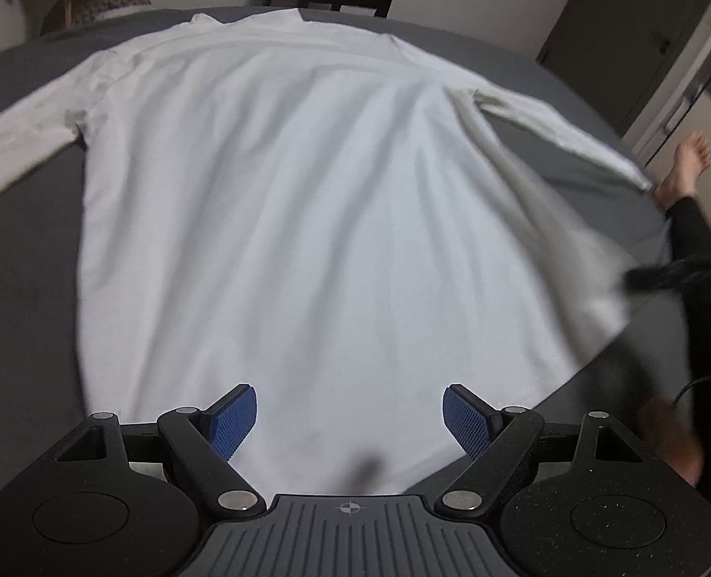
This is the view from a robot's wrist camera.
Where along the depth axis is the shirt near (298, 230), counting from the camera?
11.8 in

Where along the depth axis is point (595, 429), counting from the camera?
3.2 in

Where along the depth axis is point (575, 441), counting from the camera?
3.4 in

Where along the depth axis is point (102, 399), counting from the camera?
7.3 in

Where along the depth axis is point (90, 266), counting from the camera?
9.0 in

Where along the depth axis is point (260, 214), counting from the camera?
11.7 in

